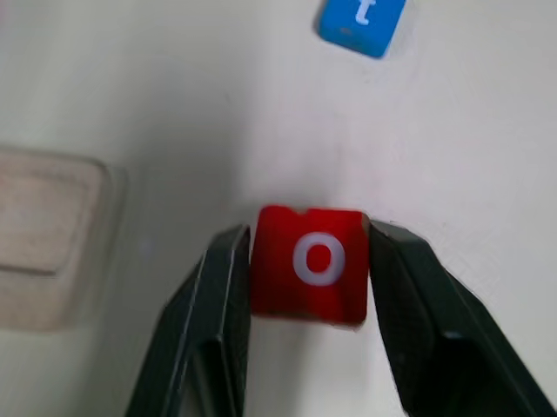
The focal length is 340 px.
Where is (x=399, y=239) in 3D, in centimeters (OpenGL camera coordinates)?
(2.9, -0.7, -7.8)

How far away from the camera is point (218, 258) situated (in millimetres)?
75

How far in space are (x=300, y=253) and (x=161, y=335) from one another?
0.047 m

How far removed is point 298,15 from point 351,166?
0.080 m

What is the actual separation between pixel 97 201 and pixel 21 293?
1.67 inches

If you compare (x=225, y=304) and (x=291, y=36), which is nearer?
(x=225, y=304)

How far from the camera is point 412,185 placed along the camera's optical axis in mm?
146

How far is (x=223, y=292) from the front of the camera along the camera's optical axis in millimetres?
67

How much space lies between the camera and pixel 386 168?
0.147 meters

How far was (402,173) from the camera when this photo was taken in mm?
147

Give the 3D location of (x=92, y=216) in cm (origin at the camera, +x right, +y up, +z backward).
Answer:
(-7.1, -0.3, -13.3)

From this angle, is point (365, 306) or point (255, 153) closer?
point (365, 306)

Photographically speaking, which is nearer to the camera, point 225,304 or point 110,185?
point 225,304

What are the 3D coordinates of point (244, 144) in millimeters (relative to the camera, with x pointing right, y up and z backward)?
(-13, 28, -148)

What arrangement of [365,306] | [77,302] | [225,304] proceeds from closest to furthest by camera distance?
[225,304] < [365,306] < [77,302]

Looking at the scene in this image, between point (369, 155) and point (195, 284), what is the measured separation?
0.345 ft

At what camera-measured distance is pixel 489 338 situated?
6.1cm

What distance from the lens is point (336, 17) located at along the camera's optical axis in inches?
5.95

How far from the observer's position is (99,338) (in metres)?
0.126

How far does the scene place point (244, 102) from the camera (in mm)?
153

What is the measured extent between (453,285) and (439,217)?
85 millimetres

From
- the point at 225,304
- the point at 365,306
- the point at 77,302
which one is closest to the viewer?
the point at 225,304

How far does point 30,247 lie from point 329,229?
0.112 metres
